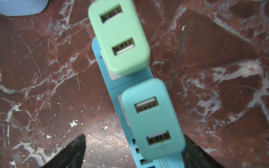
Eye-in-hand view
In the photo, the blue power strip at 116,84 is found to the left of the gripper.
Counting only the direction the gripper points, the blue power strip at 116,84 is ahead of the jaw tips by 2.8cm.
